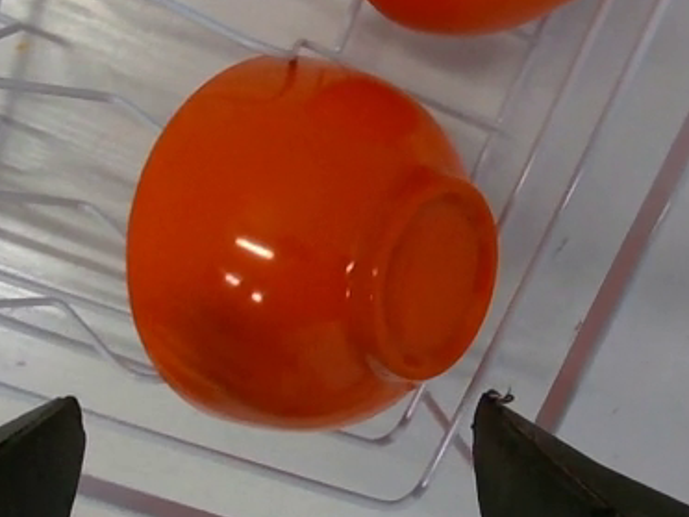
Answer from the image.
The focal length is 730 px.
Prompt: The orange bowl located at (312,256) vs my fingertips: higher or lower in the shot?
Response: higher

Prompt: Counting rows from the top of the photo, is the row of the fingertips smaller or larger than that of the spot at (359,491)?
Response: smaller

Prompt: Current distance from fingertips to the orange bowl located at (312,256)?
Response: 0.043 m

